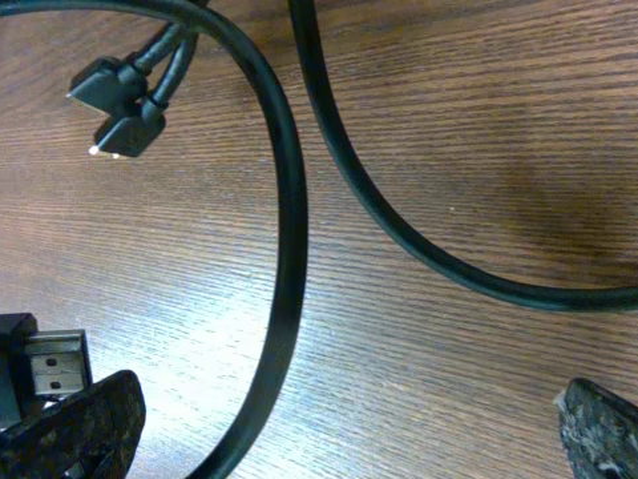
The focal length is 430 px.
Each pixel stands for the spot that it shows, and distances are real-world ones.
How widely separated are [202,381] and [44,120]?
185mm

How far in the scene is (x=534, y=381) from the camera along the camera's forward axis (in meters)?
0.113

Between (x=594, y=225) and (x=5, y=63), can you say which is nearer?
(x=594, y=225)

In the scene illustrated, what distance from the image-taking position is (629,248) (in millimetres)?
97

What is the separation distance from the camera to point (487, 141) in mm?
115

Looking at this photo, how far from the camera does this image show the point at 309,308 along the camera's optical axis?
0.520ft

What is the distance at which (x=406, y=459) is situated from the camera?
0.139 m

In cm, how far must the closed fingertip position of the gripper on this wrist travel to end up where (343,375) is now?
5.9

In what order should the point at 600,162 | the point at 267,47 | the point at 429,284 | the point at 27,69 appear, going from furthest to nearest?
the point at 27,69, the point at 267,47, the point at 429,284, the point at 600,162

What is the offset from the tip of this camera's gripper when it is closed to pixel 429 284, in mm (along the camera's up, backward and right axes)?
(21, -35, 26)

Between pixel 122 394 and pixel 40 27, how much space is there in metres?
0.256

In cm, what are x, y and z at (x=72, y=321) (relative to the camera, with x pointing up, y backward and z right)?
(-4.8, -26.8, -14.5)

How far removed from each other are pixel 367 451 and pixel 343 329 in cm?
4.3

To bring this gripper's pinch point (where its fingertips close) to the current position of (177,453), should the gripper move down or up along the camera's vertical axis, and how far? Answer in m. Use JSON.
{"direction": "down", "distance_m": 0.069}

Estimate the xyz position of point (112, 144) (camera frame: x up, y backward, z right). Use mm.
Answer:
(33, -157, -72)

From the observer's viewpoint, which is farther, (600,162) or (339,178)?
(339,178)

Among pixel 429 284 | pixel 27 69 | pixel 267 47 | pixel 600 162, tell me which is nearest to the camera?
pixel 600 162

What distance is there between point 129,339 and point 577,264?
212 mm

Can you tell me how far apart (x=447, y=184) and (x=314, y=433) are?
0.104 m

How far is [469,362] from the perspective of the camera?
124 millimetres

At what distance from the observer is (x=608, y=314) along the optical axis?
0.332ft

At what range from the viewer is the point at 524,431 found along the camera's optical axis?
116 mm

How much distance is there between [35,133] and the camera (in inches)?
10.82

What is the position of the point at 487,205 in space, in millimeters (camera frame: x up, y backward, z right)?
(9, -117, 47)

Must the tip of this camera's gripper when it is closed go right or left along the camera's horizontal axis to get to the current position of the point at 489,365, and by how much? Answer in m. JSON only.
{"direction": "right", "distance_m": 0.041}

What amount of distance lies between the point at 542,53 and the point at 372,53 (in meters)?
0.051

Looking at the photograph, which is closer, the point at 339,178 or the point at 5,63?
the point at 339,178
